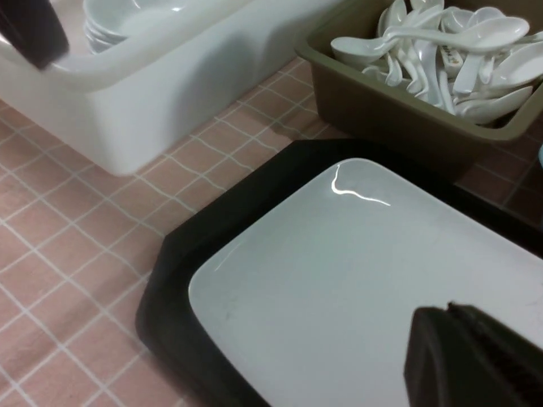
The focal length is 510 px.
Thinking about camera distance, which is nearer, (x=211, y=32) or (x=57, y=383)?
(x=57, y=383)

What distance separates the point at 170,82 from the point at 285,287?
0.214 meters

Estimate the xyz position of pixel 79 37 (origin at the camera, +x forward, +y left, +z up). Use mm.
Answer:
(661, 247, 214)

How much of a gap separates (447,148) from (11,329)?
0.405 metres

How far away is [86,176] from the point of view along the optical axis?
509 millimetres

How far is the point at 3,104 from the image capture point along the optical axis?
1.906 feet

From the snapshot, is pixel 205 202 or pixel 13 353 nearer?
pixel 13 353

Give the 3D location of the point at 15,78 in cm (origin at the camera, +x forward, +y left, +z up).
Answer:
(48.7, 24.4, 11.9)

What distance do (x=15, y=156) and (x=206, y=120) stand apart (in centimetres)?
20.1

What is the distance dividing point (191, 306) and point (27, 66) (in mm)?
227

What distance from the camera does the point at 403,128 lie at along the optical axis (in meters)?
0.500

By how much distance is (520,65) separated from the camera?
55.9 cm

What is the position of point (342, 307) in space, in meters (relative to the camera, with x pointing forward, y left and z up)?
(0.421, -0.058, -0.085)

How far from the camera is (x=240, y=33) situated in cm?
51.8

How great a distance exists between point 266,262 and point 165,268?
0.087m

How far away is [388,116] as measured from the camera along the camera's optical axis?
19.67 inches

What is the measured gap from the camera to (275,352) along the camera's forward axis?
0.390 m

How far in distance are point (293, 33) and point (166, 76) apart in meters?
0.209

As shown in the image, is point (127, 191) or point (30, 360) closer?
point (30, 360)

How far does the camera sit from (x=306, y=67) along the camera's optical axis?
0.649m

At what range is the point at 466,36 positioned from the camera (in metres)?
0.585
